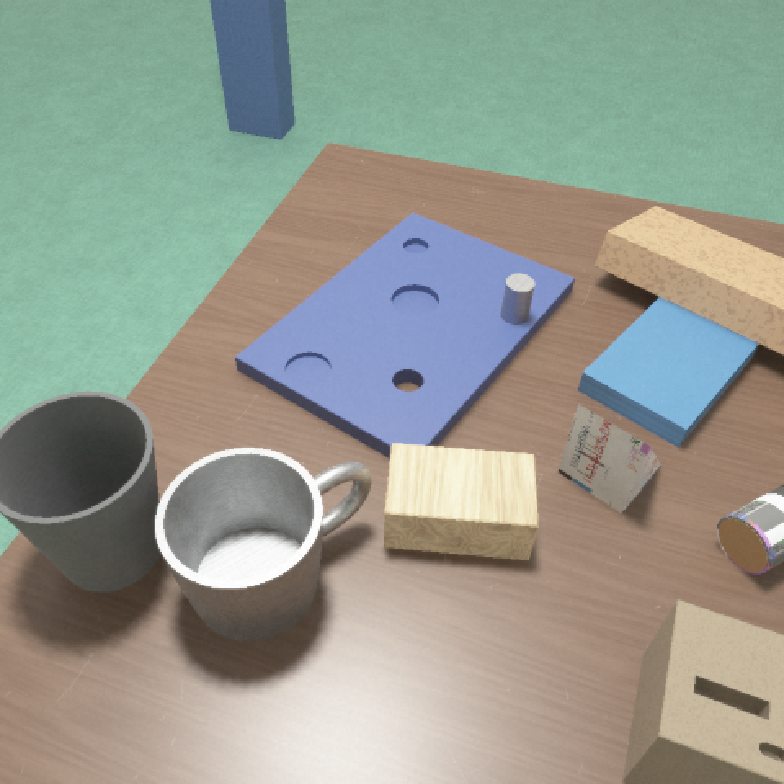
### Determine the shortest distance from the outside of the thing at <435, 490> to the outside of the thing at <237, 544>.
around 0.9 cm

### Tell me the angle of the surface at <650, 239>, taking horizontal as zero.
around 12 degrees

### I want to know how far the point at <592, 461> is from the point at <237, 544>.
around 20.3 cm

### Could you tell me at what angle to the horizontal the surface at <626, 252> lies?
around 77 degrees

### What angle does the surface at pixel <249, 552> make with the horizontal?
around 0 degrees

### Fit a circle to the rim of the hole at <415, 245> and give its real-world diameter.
around 2.0 cm

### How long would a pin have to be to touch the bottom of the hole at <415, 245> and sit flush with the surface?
around 0.5 cm

